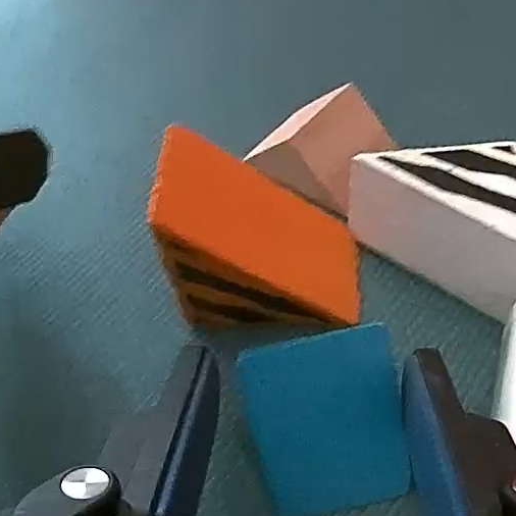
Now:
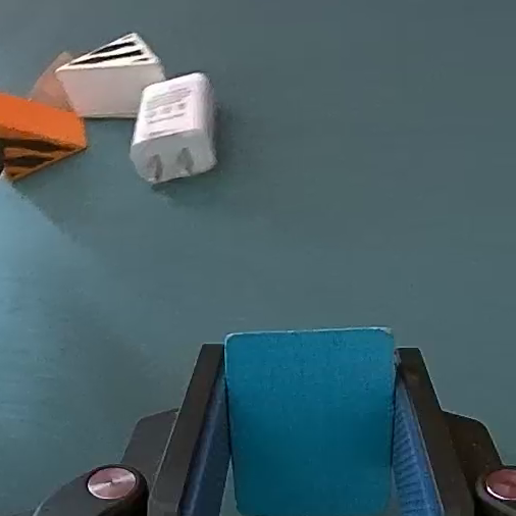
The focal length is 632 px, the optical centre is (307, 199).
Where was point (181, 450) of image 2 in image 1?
on the gripper
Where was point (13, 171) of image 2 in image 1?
[207, 323]
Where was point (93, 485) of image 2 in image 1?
on the gripper
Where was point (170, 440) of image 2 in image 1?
on the gripper
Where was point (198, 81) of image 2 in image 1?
out of view
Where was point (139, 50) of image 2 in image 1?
out of view
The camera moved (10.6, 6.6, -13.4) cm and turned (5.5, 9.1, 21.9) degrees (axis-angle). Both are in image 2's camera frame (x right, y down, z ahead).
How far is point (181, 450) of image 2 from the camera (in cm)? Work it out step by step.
Same point in image 1: it moves with the camera, so can't triangulate
Depth by eye ≈ 8.6 cm
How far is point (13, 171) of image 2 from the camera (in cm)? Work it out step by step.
Same point in image 1: (207, 323)
Lens distortion: too large to triangulate
Depth by eye ≈ 27.1 cm
